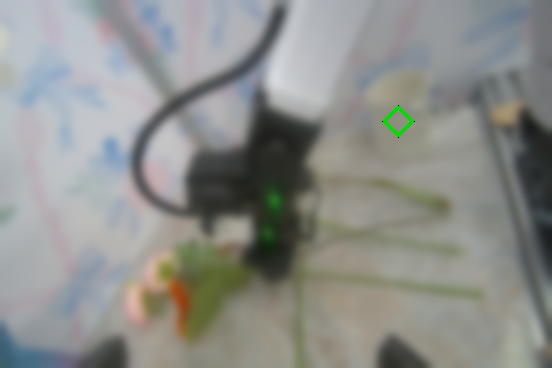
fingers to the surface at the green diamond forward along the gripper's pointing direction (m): 0.37
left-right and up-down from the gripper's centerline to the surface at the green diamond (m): 0.24 right, 0.00 up
